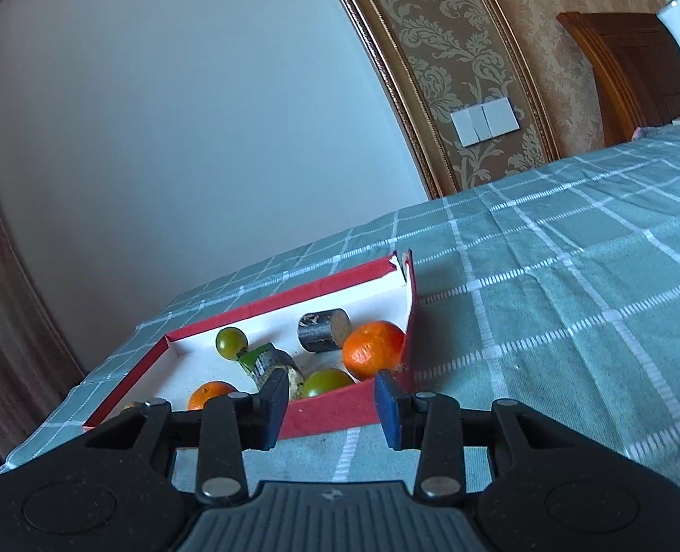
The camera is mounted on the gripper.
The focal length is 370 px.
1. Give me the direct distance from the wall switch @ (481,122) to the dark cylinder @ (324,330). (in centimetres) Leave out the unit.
77.1
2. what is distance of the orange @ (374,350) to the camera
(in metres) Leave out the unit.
0.232
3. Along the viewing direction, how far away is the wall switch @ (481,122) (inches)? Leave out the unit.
32.5
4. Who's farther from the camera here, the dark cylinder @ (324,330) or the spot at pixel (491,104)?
spot at pixel (491,104)
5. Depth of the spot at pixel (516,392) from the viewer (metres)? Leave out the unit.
0.183
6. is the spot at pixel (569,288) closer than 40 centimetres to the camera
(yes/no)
yes
